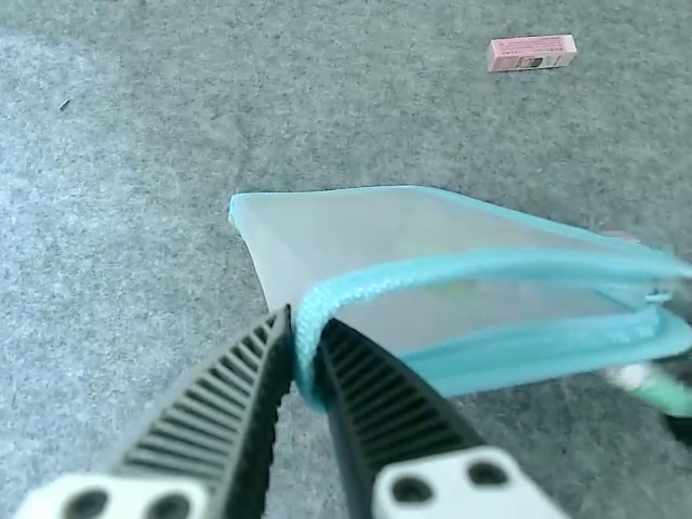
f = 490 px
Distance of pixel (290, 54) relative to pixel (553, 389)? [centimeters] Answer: 27
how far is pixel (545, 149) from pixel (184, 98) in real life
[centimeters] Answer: 24
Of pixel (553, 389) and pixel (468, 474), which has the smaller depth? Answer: pixel (468, 474)
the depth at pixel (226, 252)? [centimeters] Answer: 30
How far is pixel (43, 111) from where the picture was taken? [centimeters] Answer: 33
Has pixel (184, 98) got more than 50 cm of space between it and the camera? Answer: nope
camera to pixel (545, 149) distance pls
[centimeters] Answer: 32
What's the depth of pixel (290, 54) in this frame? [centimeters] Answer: 34
